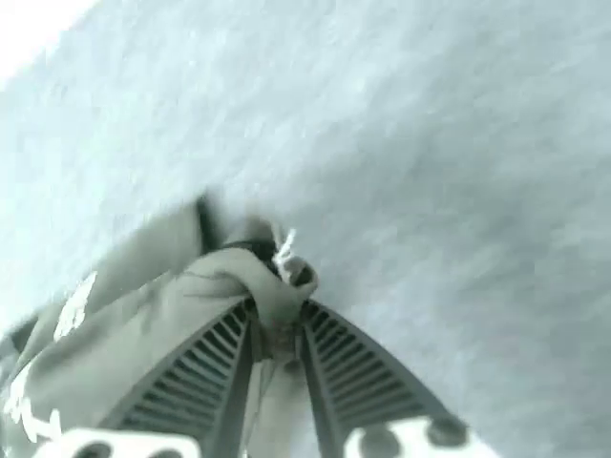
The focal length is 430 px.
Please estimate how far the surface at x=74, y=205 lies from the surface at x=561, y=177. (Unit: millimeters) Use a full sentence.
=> The 3D distance between the surface at x=74, y=205 and the surface at x=561, y=177 comes to 334 millimetres.
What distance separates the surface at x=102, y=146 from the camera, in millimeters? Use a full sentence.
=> The photo places the surface at x=102, y=146 at a depth of 338 millimetres.
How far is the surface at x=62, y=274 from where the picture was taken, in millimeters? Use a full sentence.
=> Relative to the camera, the surface at x=62, y=274 sits at a depth of 334 millimetres.
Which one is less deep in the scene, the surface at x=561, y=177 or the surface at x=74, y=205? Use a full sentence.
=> Between the surface at x=74, y=205 and the surface at x=561, y=177, the nearer to the camera turns out to be the surface at x=561, y=177.
